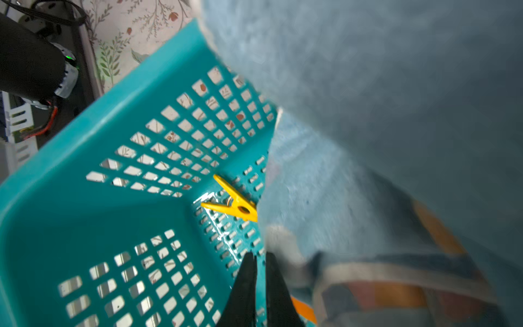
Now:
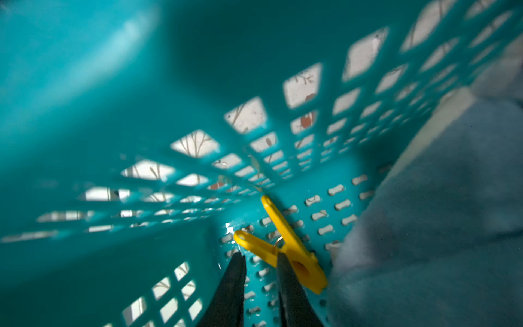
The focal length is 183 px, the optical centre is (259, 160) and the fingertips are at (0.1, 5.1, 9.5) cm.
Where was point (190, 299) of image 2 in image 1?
[177, 250]
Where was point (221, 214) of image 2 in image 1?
[191, 193]
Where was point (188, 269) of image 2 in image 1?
[174, 233]
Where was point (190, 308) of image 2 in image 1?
[178, 255]
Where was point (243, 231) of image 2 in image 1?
[208, 204]
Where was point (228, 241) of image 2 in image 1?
[200, 213]
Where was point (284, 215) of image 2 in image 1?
[231, 187]
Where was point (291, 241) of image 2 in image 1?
[237, 200]
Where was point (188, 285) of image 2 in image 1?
[175, 242]
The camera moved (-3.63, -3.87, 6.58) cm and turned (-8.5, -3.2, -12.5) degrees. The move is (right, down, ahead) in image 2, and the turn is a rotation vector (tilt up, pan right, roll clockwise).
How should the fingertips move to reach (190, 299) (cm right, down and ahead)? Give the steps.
In image 1: (177, 250)
Lens distortion: small
Corrected for the turn = (177, 250) rotated by (8.5, 3.2, 12.5) degrees = (179, 200)
Parallax in y = 200 - 299 = -99 px
Pixels from centre = 200 - 160 = 40 px
Depth = (focal length * move down - pixels from centre * move ahead) / parallax = (183 * (-3.87) - 40 * 6.58) / (-99) = (-708.21 - 263.2) / (-99) = -971.41 / (-99) = 9.8 cm
Right of the camera ~ -3.7 cm
Down from the camera ~ 7.0 cm
Offset = (right, down, depth) - fingertips = (-3.7, 7.0, 9.8) - (0.1, 5.1, 9.5) = (-3.8, 1.9, 0.3) cm
Between the fingers? no
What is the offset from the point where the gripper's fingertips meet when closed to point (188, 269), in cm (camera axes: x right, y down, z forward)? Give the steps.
In image 1: (174, 233)
Lens distortion: small
Corrected for the turn = (174, 233) rotated by (8.5, 3.2, 12.5) degrees = (179, 184)
Parallax in y = 184 - 269 = -85 px
Pixels from centre = 184 - 160 = 24 px
Depth = (focal length * move down - pixels from centre * move ahead) / parallax = (183 * (-3.87) - 24 * 6.58) / (-85) = (-708.21 - 157.92) / (-85) = -866.13 / (-85) = 10.2 cm
Right of the camera ~ -4.0 cm
Down from the camera ~ 5.7 cm
Offset = (right, down, depth) - fingertips = (-4.0, 5.7, 10.2) - (0.1, 5.1, 9.5) = (-4.1, 0.6, 0.7) cm
Between the fingers? maybe
